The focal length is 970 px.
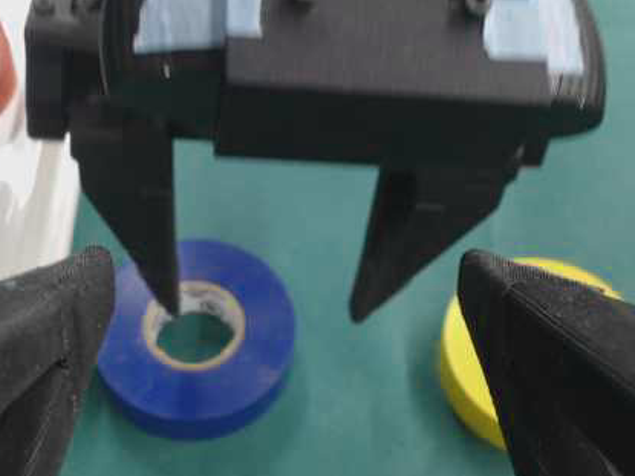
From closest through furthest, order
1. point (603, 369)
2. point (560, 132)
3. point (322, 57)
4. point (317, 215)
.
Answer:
point (603, 369) → point (322, 57) → point (560, 132) → point (317, 215)

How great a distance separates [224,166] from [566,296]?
0.299m

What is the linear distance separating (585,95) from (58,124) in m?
0.126

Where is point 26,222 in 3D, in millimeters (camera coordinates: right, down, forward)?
(-119, -6, 394)

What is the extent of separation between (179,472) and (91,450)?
0.033 meters

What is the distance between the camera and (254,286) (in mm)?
367

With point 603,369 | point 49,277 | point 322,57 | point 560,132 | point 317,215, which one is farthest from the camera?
point 317,215

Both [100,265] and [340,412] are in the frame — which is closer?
[100,265]

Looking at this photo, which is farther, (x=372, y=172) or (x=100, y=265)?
(x=372, y=172)

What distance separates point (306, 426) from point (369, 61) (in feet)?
0.630

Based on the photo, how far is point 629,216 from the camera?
42.2cm

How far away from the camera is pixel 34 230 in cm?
39.3

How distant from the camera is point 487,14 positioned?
20.9 cm

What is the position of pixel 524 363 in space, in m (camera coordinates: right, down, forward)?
(0.029, 0.018, 0.139)

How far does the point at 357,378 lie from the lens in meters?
0.370

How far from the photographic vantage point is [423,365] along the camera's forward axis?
14.78 inches

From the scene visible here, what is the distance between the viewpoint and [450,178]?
0.787 feet

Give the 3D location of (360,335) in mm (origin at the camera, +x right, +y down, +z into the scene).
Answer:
(17, 38, 380)

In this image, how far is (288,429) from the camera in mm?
357

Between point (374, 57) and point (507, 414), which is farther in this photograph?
point (374, 57)

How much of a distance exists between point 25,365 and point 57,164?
25.5 cm

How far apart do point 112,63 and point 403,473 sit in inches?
8.14

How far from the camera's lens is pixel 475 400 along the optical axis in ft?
1.146
